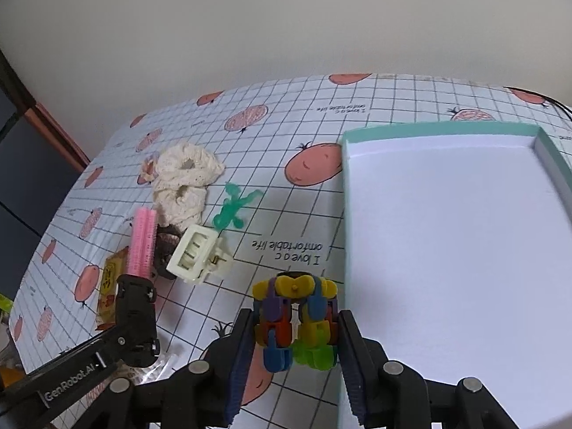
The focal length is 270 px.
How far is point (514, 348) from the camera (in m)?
0.134
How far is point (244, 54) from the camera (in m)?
0.409
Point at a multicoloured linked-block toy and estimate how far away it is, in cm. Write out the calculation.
Pixel: (313, 293)
Endpoints: (258, 323), (335, 319)
Span in pixels = √((335 - 258)² + (323 - 319)²) = 77 px
True span ≈ 3.1 cm
Distance = focal length · true span / span in pixels = 270 · 3.1 / 77 = 10.9 cm
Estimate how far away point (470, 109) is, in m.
0.257
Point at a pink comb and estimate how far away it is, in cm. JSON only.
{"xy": [139, 261], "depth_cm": 22.5}
